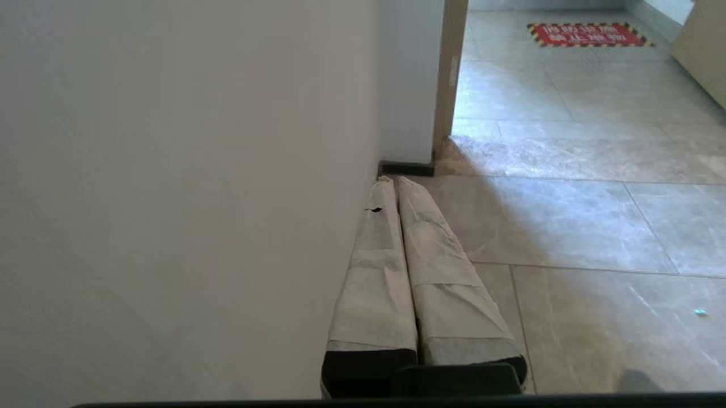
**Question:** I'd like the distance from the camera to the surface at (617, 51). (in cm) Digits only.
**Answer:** 196.4

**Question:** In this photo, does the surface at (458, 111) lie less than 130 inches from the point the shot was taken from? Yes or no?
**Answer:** yes

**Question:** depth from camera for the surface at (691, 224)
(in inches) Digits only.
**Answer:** 40.5

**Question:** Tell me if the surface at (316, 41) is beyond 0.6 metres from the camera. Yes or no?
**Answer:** no

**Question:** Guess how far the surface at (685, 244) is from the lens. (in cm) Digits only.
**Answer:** 97.6

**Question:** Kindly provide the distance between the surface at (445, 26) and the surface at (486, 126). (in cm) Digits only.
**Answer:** 55.3

